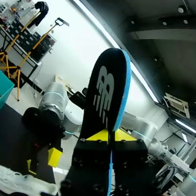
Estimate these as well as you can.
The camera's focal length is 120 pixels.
1. Which sits in front relative to the camera, point (110,10) or the insole located at (109,90)? Tell me briefly.
The insole located at (109,90), I think.
2. From where this photo was taken, how far away is point (113,36)? In metres, please. Tell me briefly.
2.83 m from the camera.
3. Is the camera more than 4 m away from point (17,109)?
No.
4. Along the viewing direction, how far away is point (83,15)? In metres, please. Tell me briefly.
Around 2.78 m.
5. Is point (22,140) or is point (81,77) the farther one from the camera? Tell me briefly.
Point (81,77), I'd say.
